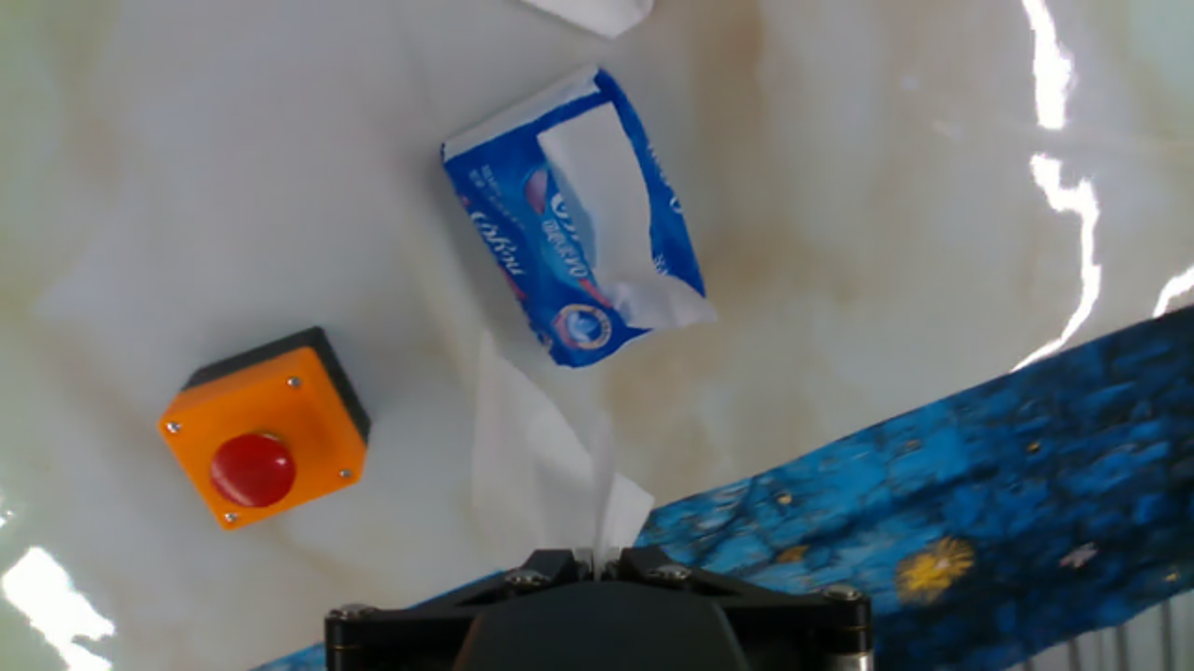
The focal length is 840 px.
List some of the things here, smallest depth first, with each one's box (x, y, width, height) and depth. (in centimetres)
1. blue tissue pack: [442, 67, 273, 300], 41.0 cm
2. orange emergency stop button: [159, 328, 210, 201], 41.9 cm

